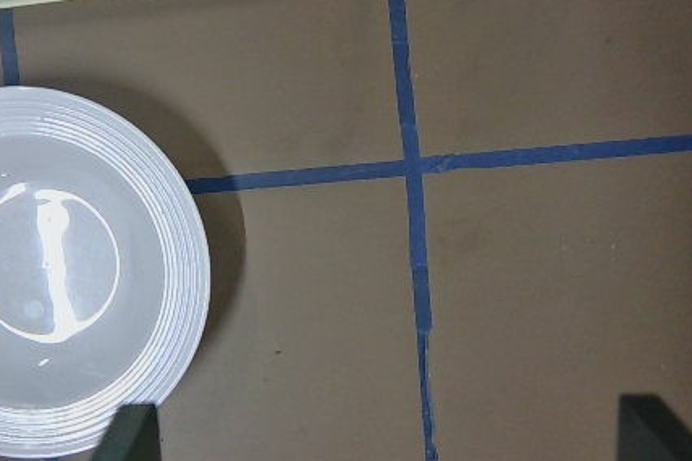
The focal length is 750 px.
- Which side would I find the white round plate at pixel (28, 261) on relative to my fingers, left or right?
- Hmm, left.
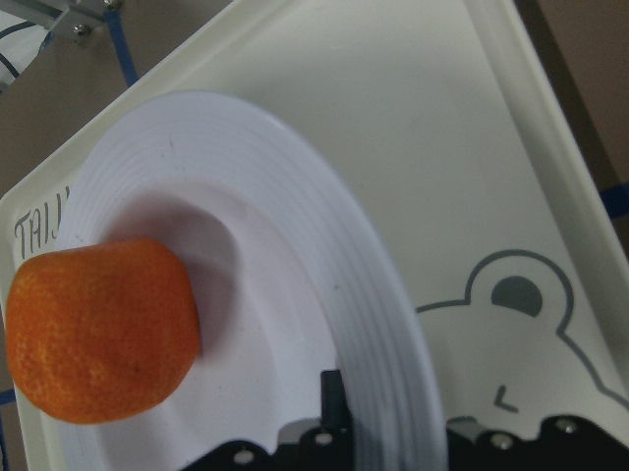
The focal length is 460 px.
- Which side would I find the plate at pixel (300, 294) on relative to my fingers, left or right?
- Hmm, left.
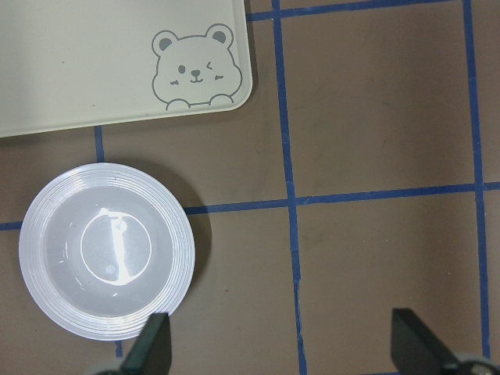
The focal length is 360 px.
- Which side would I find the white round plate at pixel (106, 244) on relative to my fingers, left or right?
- Hmm, left.
